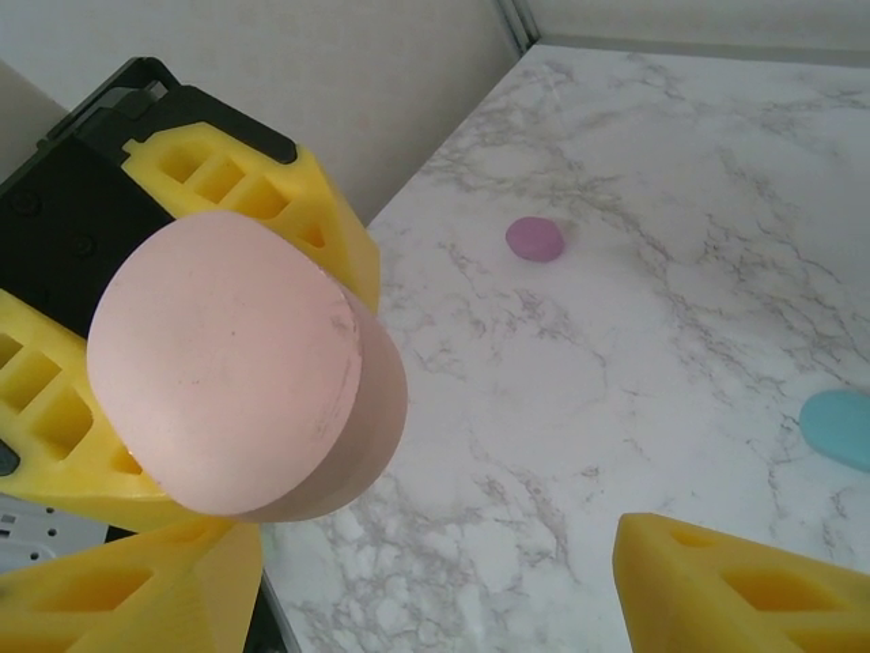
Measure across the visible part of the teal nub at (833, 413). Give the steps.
Physical size ≈ 4.3 cm
Edges: (833, 389), (833, 459)
Size in the image = 459 − 389 = 70 px
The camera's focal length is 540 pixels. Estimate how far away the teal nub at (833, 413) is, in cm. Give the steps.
Depth = focal length × physical size ÷ size in the image = 540 × 4.3 ÷ 70 = 33.2 cm
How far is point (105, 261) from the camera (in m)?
0.136
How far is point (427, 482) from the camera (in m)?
0.477
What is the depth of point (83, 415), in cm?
10.0
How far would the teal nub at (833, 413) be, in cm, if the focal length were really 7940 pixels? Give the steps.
Depth = focal length × physical size ÷ size in the image = 7940 × 4.3 ÷ 70 = 487.7 cm
